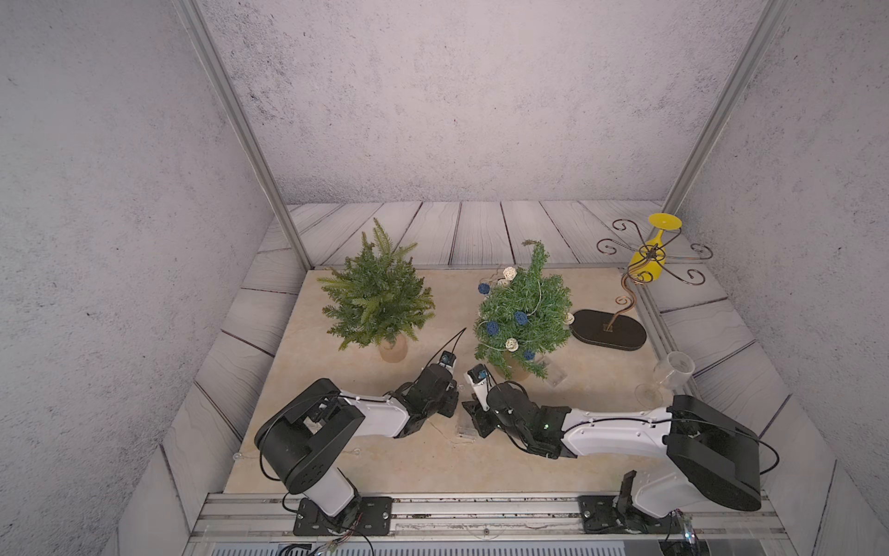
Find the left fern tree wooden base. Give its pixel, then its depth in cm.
(393, 347), 97.4 cm
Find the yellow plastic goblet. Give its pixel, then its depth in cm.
(647, 263), 84.0 cm
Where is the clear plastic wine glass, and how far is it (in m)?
(679, 366), 0.781 m
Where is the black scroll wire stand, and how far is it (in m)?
(652, 258), 0.823 m
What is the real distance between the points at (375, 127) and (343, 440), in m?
0.77
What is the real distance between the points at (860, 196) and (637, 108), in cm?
47.9
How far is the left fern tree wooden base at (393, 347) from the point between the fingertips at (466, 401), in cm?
26.6
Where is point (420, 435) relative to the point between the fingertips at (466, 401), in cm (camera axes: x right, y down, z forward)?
-11.5, 9.4, 3.2
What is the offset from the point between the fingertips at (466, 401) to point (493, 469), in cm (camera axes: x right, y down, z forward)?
6.2, 15.1, -2.3
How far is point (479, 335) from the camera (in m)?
0.83
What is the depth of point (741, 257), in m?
0.83
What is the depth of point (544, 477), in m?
0.80
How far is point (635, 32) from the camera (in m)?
0.76
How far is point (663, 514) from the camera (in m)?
0.60
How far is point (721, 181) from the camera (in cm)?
89.5
